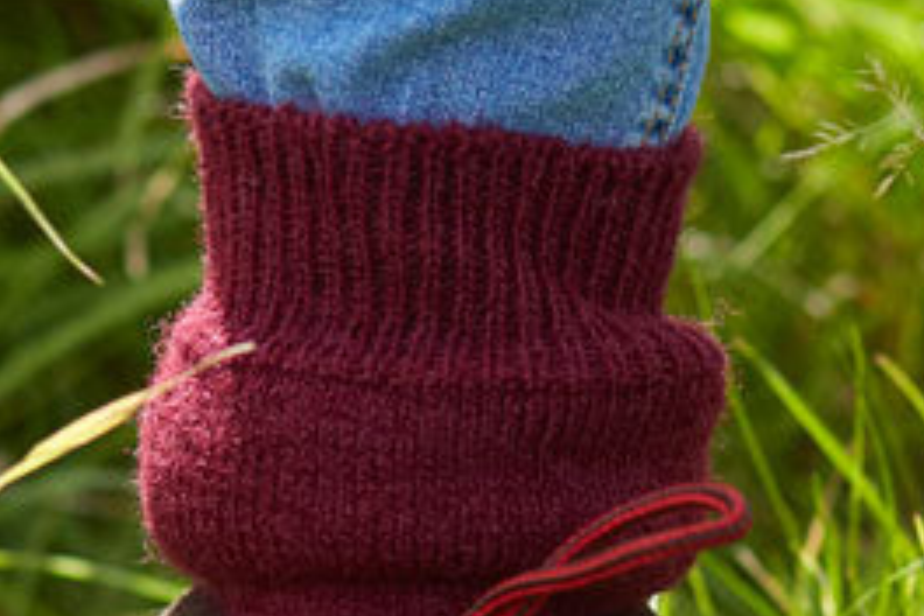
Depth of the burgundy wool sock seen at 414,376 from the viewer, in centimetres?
I'd say 74.8 centimetres.

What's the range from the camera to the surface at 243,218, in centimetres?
That's 75.9 centimetres.

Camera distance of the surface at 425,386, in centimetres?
Close to 74.8 centimetres.

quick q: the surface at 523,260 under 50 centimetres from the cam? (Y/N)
N

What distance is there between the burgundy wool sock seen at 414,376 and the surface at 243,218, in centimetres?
~4.9 centimetres

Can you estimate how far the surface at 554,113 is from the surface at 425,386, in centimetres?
My estimate is 6.1 centimetres.

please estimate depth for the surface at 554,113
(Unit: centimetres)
The depth is 75.4 centimetres.

